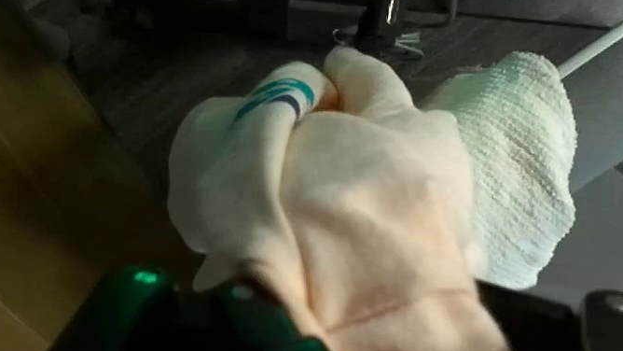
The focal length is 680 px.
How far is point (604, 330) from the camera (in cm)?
10.9
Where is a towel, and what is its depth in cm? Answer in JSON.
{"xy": [508, 104], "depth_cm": 43.2}
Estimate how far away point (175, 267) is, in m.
0.820
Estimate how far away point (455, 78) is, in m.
0.480
